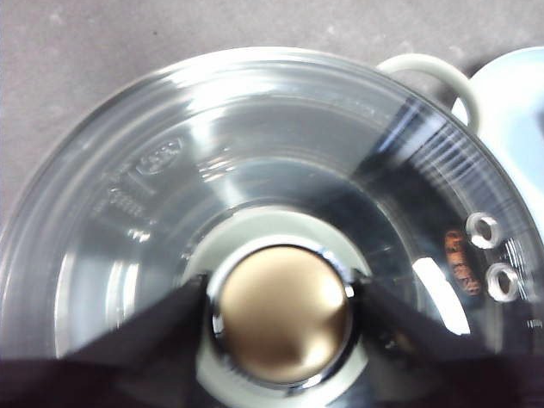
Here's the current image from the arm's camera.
Question: How far is the point at (171, 151) from where the picture was taken? Give it in centimetres. Roughly is fine. Leave out the unit.
Answer: 18

Question: depth from camera for the point at (351, 70)
Give it in centimetres. Roughly is fine. Leave out the unit.
Answer: 17

Question: How far would I have to move to get from the point at (452, 251) to the point at (329, 59) in a straight line? Give it in centimetres. Roughly is fine. Leave out the unit.
Answer: 10

